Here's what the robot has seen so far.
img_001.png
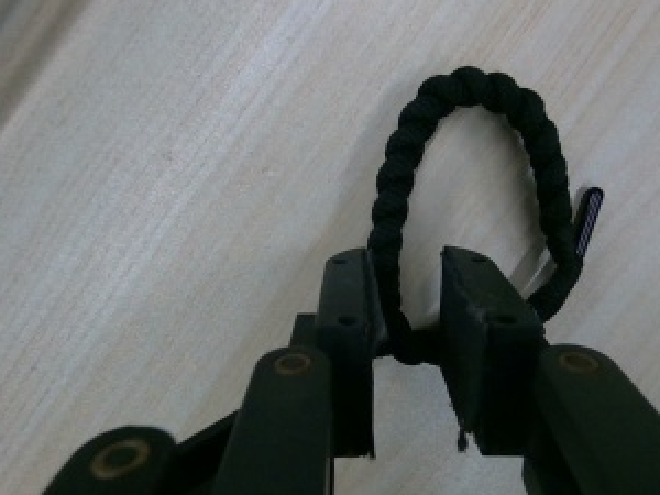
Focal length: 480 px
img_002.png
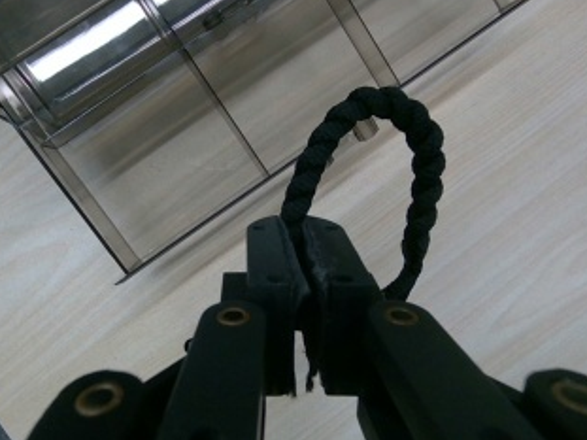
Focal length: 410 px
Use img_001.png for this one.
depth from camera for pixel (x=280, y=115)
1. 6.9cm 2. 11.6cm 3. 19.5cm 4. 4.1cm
2
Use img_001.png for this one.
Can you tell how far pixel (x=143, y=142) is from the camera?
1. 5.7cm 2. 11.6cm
2
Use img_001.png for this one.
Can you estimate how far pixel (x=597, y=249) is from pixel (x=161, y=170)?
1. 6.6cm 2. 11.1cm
2
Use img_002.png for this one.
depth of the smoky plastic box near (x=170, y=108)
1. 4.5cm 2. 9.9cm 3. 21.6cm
3
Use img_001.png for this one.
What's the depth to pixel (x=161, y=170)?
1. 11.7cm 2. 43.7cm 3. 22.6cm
1
